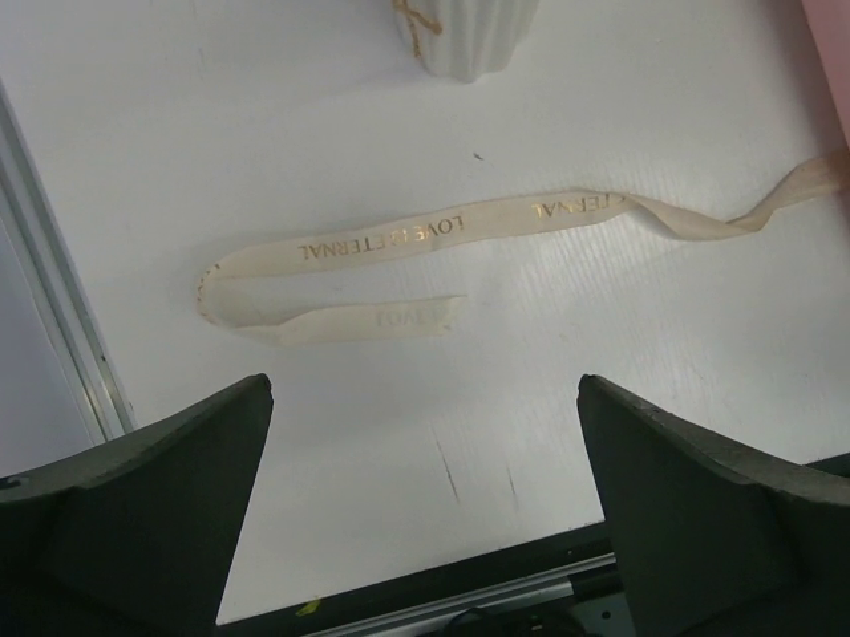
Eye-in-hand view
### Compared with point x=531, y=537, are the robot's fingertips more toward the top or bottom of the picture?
top

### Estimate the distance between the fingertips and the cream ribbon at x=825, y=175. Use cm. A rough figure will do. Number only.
33

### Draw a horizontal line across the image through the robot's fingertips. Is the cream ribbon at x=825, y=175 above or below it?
above

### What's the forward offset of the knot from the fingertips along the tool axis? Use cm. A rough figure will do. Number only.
23

